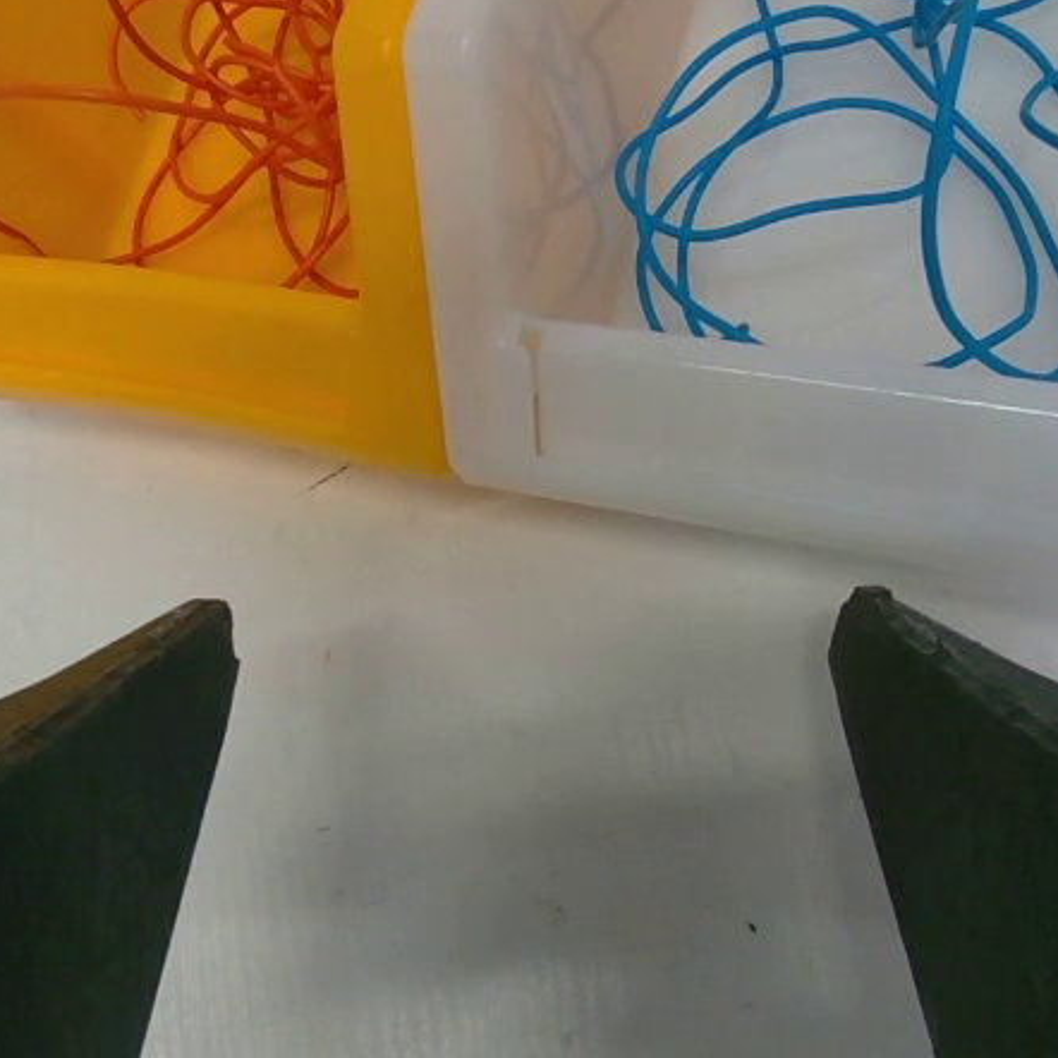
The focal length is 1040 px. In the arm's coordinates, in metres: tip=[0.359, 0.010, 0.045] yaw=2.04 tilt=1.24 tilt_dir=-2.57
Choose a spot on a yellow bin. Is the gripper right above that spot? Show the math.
Yellow bin: pixel (125, 341)
Where the gripper would land: (588, 655)
Error right in the image: about -0.070 m
Error up in the image: about 0.050 m
Image right, in the arm's axes = (cos(yaw), sin(yaw)) = (cos(2.04), sin(2.04)) = (-0.452, 0.892)
Image up, in the arm's axes = (-sin(yaw), cos(yaw)) = (-0.892, -0.452)
Move = error right * image right + error up * image up = -0.070 * (-0.452, 0.892) + 0.050 * (-0.892, -0.452) = (-0.013, -0.085) m
Goal = tip + move = (0.359, 0.010) + (-0.013, -0.085) = (0.346, -0.075) m
Distance to move = sqrt((-0.013)^2 + (-0.085)^2) = 0.086 m
Lined up (within 0.02 m)? 0.086 >= 0.02, so no
